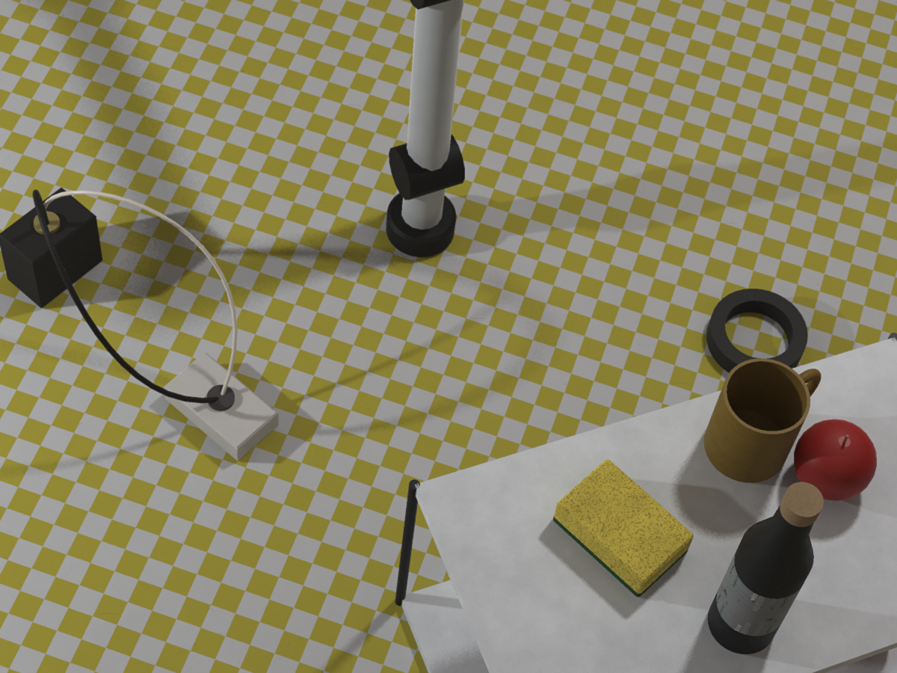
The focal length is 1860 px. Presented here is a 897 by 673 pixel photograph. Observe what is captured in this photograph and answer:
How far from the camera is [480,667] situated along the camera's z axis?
6.003 ft

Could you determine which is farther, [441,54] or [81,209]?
[81,209]

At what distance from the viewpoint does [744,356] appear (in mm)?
2036

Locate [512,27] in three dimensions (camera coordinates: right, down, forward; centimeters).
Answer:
(7.9, -38.3, 230.0)

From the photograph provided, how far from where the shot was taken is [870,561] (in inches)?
65.18

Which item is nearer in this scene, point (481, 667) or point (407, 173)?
point (481, 667)

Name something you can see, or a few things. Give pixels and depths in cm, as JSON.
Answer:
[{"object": "bottle", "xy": [766, 573], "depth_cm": 147.8}]

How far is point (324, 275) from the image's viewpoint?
2.081 metres

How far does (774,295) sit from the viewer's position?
2.083 metres

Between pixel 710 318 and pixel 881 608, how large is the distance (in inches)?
20.15

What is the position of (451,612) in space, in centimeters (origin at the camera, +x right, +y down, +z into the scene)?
(0.3, 27.6, 185.9)

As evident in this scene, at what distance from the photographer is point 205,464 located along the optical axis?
1943mm

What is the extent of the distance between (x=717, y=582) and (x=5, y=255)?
0.856m

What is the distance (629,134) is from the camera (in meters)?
2.222

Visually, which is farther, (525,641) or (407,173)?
(407,173)

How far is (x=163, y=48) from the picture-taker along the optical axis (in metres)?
2.240

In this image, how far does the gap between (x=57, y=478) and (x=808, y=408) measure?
78.0cm

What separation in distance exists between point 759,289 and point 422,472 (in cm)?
44.4
